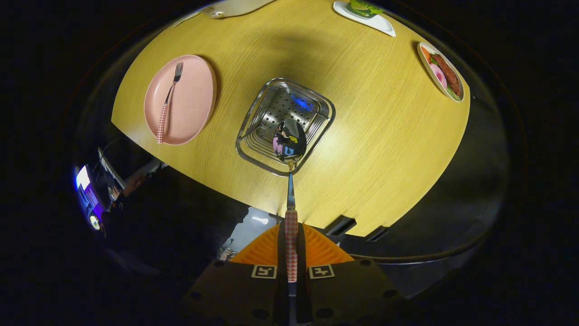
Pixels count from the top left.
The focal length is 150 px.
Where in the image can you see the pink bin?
I can't tell, because I don't see any pink bin.
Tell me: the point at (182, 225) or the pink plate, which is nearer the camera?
The pink plate
